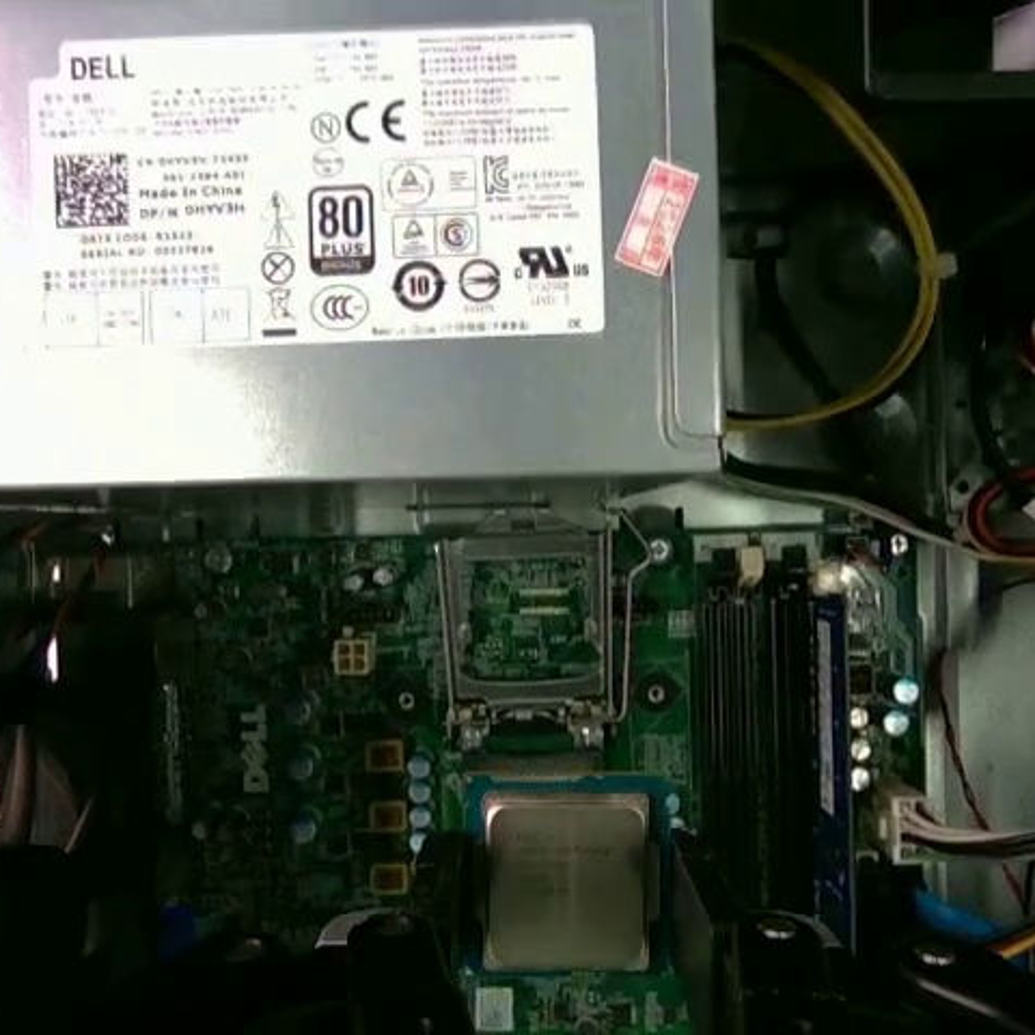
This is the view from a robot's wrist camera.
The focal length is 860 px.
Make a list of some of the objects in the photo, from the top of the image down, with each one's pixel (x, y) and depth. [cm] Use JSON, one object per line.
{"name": "green motherboard", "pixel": [307, 753], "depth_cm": 25.7}
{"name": "blue RAM stick", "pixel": [833, 829], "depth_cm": 23.3}

